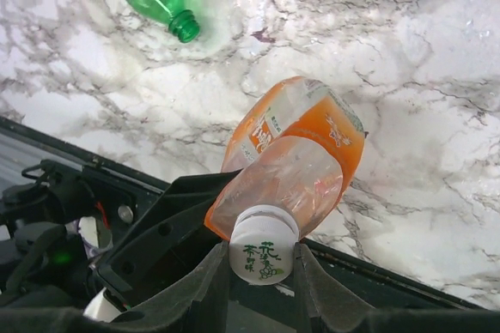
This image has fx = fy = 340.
**Measuring horizontal pixel position from the image's left edge, is the slim green bottle near (170, 13) farther from that edge than the orange bottle near (296, 146)?**
no

**If the slim green bottle near (170, 13) were turned to face the white cap near (266, 232), would it be facing to the left or right in the photo?**
right

**Does the slim green bottle near (170, 13) fall short of being as close to the camera as the white cap near (266, 232)?**
yes

**If this image were a map with north pointing up, which of the slim green bottle near (170, 13) or the white cap near (266, 232) would lie further north?**
the slim green bottle

**To drag a selection box from the center of the orange bottle near (296, 146) to the center of the slim green bottle near (170, 13) in top-origin pixel coordinates, would the y displacement be positive or negative?**
negative

